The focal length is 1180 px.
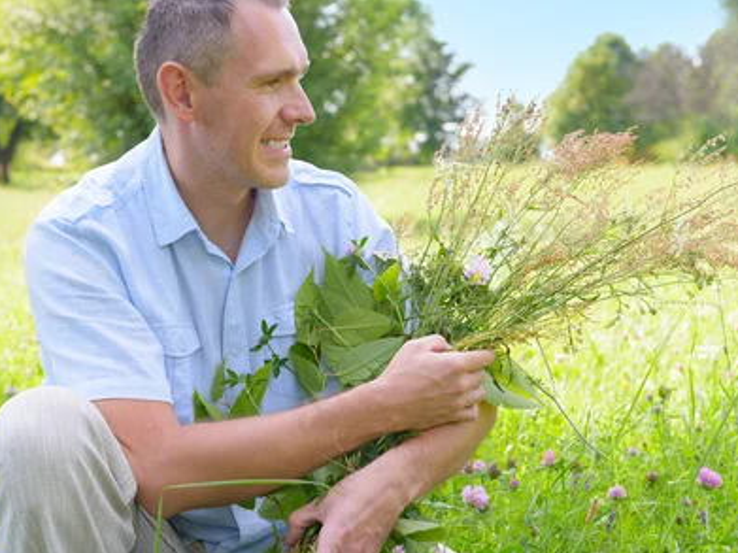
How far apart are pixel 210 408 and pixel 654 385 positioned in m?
2.37

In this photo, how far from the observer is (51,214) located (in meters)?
2.60

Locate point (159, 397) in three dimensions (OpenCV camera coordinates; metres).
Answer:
(-0.44, 0.25, 2.44)

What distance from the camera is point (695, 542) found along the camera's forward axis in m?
2.90

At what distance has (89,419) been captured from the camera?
2.31 meters

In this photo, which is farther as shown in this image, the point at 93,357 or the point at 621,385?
the point at 621,385

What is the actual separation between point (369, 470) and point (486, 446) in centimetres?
152

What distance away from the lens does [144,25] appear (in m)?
2.91

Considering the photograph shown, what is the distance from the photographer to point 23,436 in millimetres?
2235

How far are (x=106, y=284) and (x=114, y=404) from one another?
0.94ft

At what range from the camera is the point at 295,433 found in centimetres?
240

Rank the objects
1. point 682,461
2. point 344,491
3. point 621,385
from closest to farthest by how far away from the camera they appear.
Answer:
point 344,491
point 682,461
point 621,385

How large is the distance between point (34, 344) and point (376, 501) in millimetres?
4387

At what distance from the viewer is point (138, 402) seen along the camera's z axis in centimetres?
242

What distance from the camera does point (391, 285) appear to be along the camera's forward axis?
269 cm

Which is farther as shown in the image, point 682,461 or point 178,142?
point 682,461

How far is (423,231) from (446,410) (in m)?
0.75

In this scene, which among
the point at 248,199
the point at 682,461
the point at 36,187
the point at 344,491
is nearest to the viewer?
the point at 344,491

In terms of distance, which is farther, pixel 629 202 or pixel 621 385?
pixel 621 385

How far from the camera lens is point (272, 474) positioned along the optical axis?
7.95 feet

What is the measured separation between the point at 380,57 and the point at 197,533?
547 inches

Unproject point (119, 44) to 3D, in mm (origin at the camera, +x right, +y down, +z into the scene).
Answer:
(-3052, -2842, 14498)

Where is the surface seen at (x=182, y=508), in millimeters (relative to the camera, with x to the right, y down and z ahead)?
(-393, 489, 2466)
